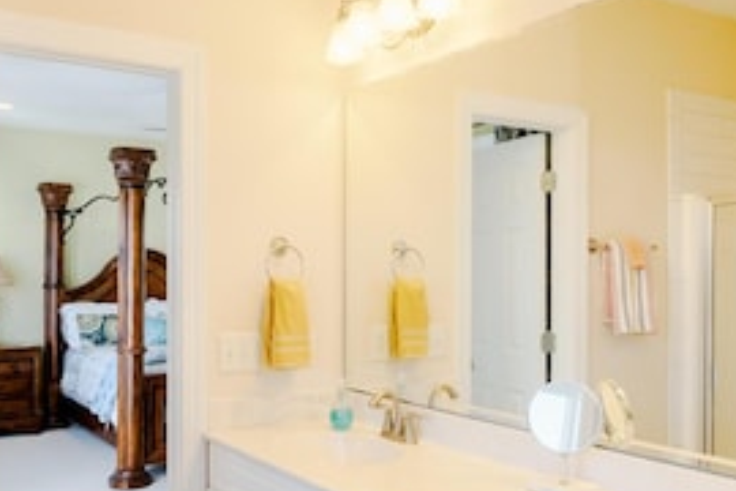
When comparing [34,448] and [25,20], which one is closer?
[25,20]

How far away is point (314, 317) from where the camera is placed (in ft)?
8.29

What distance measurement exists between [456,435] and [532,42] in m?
1.10

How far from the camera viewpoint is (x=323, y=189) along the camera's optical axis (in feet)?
8.45

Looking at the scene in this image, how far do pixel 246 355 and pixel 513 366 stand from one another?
2.85ft

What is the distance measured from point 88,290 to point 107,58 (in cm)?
481

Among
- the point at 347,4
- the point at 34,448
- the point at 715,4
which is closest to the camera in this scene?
the point at 715,4

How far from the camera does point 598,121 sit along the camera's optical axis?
1.83 metres

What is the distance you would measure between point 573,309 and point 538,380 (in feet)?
0.68

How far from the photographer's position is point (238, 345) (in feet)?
7.72

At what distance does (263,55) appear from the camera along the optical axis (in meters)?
2.47

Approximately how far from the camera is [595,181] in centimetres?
185

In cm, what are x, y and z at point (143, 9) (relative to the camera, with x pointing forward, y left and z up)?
(225, 70, 72)

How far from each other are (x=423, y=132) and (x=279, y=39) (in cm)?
60

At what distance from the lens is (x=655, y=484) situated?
5.15ft

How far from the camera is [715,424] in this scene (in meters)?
1.54

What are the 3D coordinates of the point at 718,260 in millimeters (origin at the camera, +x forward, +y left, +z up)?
(1593, -726, -36)

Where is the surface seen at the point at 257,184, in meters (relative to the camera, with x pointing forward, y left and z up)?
(2.43, 0.38, 0.20)

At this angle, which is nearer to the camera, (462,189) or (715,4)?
(715,4)

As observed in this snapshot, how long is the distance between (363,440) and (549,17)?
4.35 ft

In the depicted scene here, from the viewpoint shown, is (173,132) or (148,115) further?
(148,115)

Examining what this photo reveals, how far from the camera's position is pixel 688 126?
1.64 m

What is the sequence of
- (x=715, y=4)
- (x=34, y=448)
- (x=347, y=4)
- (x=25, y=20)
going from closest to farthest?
1. (x=715, y=4)
2. (x=25, y=20)
3. (x=347, y=4)
4. (x=34, y=448)
